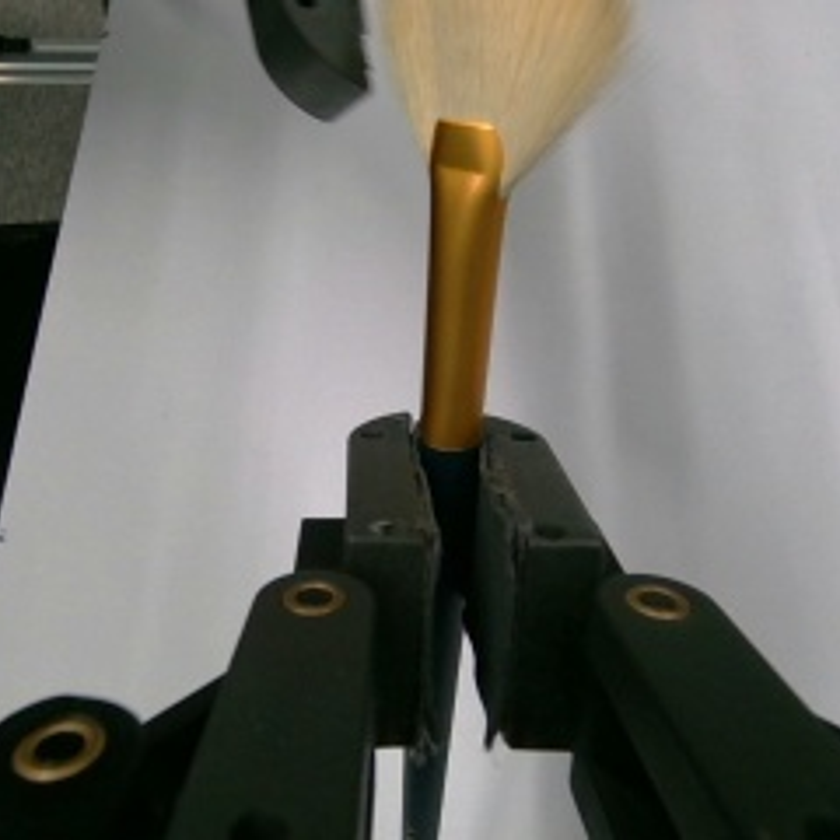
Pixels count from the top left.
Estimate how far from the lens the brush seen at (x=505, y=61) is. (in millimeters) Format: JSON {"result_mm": 78}
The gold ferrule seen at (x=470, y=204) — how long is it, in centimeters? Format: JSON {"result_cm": 3.8}
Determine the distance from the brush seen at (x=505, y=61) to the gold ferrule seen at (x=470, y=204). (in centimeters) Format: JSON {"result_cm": 1.5}
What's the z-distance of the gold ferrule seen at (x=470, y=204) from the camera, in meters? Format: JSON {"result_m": 0.081}
